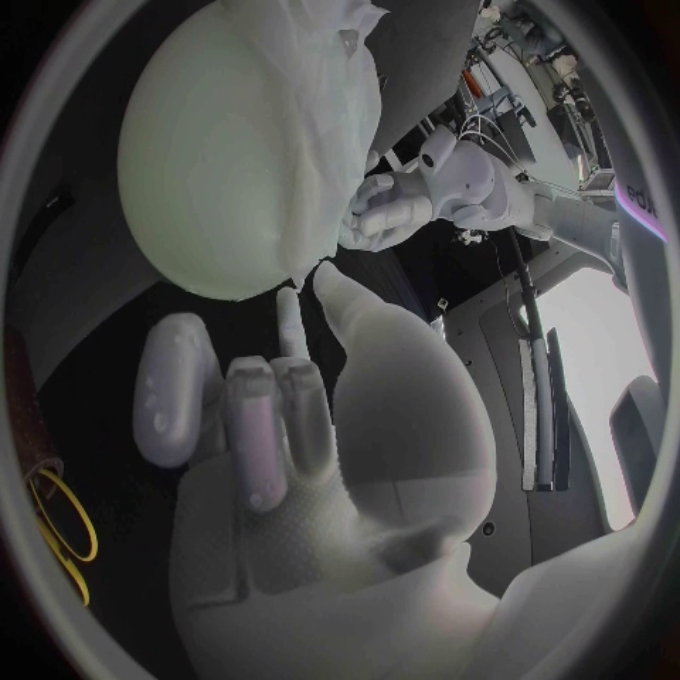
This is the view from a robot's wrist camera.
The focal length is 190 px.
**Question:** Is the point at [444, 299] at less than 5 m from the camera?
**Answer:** yes

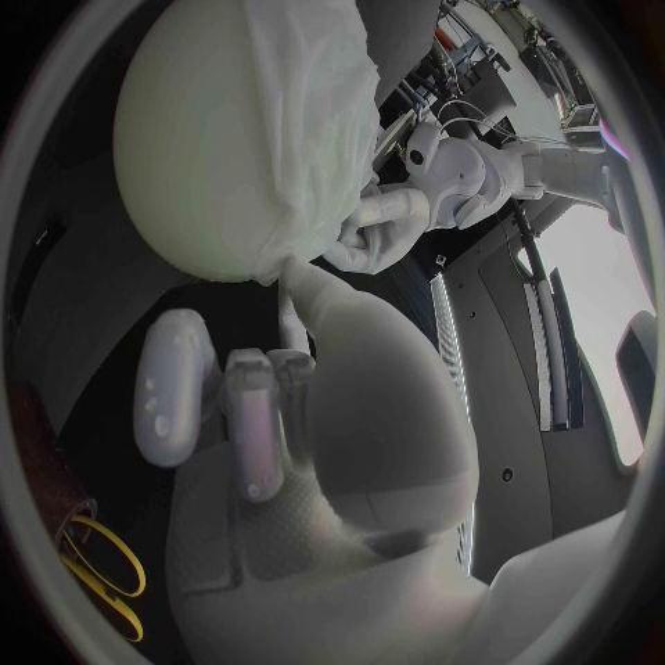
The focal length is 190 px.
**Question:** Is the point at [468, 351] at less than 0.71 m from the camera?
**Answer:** no

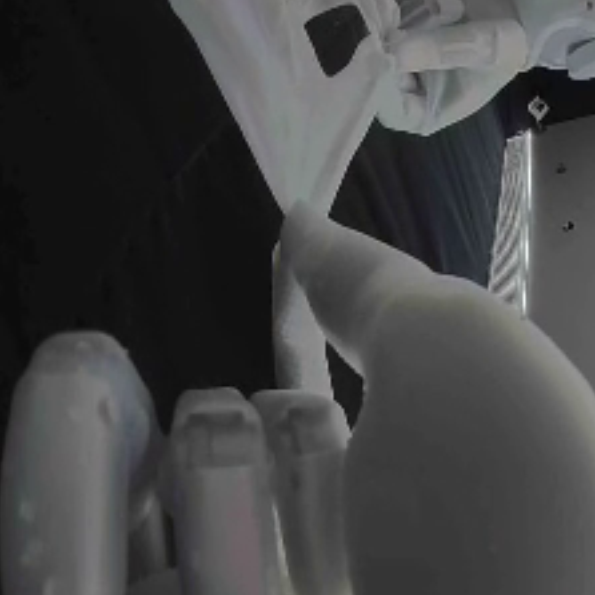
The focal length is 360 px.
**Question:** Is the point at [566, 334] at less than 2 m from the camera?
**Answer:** yes

